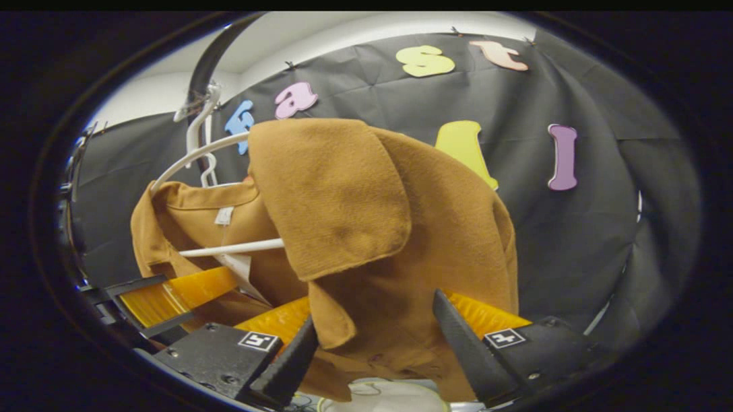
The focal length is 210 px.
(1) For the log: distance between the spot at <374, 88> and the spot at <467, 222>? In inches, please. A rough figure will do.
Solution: around 24 in
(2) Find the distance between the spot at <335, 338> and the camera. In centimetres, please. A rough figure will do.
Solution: around 8 cm
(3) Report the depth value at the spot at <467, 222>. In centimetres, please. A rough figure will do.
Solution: around 11 cm
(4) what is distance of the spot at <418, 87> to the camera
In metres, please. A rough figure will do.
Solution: around 0.47 m
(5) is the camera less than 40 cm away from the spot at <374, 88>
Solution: no
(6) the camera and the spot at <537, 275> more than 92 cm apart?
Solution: no
